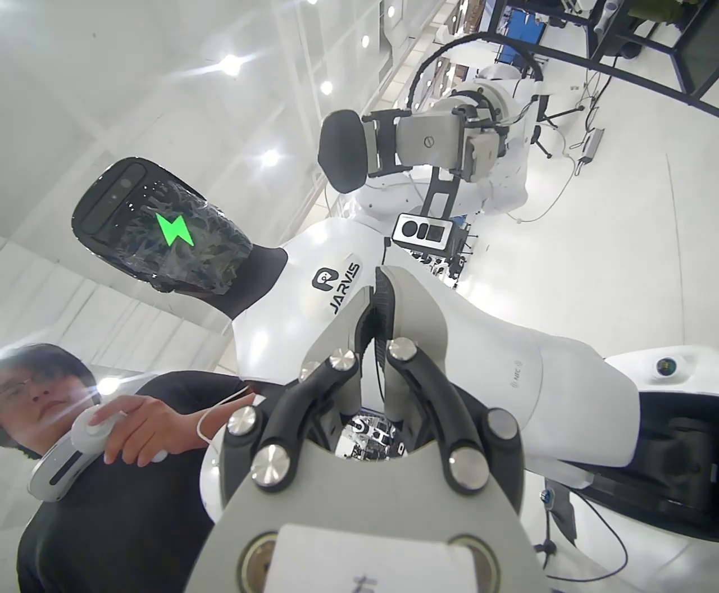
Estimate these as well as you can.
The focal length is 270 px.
From where this photo was taken, how far away is the point at column 419, row 48? Tell me briefly. -> Roughly 526 cm from the viewpoint.
Give me the depth of the point at column 283, row 366. Tell me briefly. -> About 33 cm.
The point at column 613, row 398 and the point at column 656, row 290: which one is nearer to the camera? Tell me briefly. -> That's the point at column 613, row 398.
how far is it the point at column 419, row 48 to the point at column 283, row 366
Tell me briefly. -> Looks like 699 cm.
Please compute the straight-line distance between the point at column 245, row 443 and the point at column 566, row 548. Tell me briefly. -> My estimate is 173 cm.
How far into the scene is the point at column 245, row 443, counting from the camera? Tell me briefly. -> 6 cm or so.
Am I right that the point at column 566, row 548 is closer to the camera than the point at column 661, row 153, or not? -> yep
